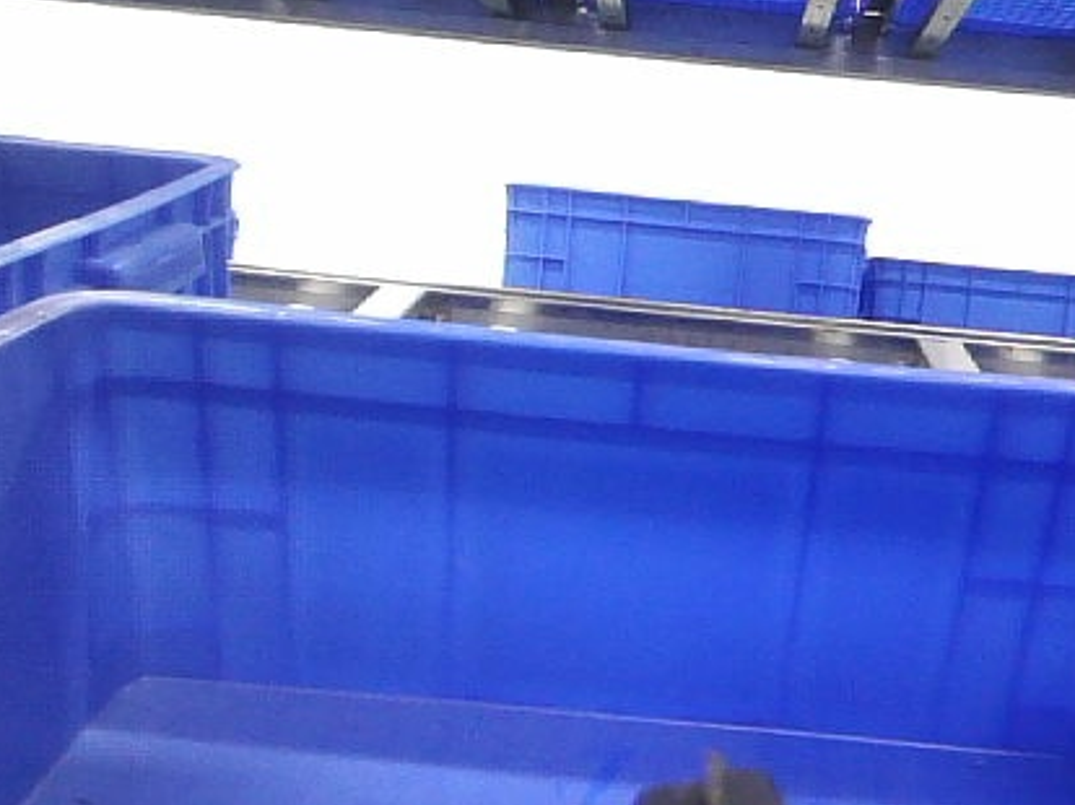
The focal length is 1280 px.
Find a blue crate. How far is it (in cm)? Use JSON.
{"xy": [572, 242], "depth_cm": 152.2}
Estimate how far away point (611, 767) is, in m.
0.500
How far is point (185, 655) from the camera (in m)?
0.520
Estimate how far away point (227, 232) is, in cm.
75.2
